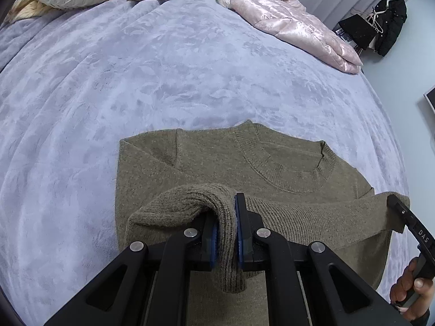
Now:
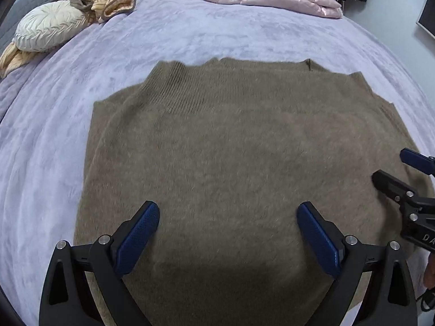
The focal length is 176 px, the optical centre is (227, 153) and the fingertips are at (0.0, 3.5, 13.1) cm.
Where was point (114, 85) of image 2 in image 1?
[142, 113]
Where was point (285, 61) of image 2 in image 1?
[304, 138]
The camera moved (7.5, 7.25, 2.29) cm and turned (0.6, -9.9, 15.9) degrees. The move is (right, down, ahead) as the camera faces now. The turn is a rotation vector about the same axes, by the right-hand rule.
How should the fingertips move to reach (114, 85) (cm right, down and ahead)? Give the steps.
In image 1: (142, 113)
Lens distortion: too large to triangulate
Depth ~ 18.9 cm
Right of the camera ~ -15.4 cm
Down from the camera ~ -9.3 cm
From the fingertips = (right, down, depth) - fingertips = (-15.4, -9.3, 18.9) - (0.0, 3.5, 13.1) = (-15.4, -12.8, 5.8) cm
Between the fingers? no
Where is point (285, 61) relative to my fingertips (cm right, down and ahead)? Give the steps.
In image 1: (304, 138)
Lens distortion: too large to triangulate
Depth ~ 22.0 cm
Right of the camera ~ 8.3 cm
Down from the camera ~ -13.4 cm
From the fingertips = (right, down, depth) - fingertips = (8.3, -13.4, 22.0) - (0.0, 3.5, 13.1) = (8.3, -16.9, 8.9) cm
Between the fingers? no
